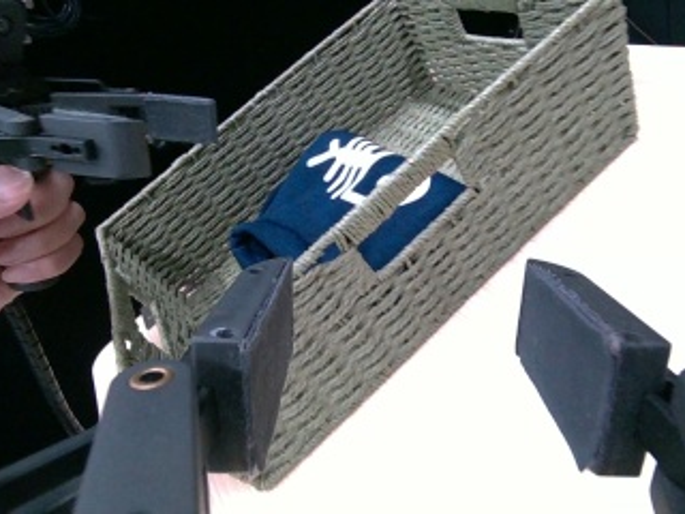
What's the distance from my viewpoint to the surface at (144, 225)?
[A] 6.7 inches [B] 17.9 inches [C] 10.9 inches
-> B
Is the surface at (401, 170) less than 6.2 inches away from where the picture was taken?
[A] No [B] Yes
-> A
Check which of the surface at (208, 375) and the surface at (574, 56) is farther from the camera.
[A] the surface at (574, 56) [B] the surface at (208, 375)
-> A
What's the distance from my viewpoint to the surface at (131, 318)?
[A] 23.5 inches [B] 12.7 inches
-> B
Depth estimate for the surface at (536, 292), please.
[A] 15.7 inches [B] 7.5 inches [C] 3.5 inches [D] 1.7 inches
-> C
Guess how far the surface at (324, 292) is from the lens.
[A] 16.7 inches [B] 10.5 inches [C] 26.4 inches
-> B
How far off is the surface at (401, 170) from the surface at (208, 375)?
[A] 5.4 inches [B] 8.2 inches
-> B
